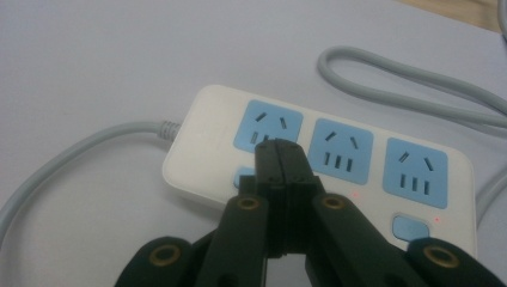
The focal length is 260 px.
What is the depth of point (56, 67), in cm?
20.5
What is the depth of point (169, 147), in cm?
17.8
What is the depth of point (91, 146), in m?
0.17
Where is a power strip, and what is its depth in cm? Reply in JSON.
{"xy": [403, 176], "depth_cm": 14.0}
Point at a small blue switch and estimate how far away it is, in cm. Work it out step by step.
Position in the image: (410, 230)
Endpoints: (392, 225), (428, 234)
Apparent size = sqrt((428 - 392)**2 + (234 - 225)**2) = 37 px
Actual size ~ 1.8 cm
Distance = focal length * actual size / apparent size = 260 * 1.8 / 37 = 12.6 cm
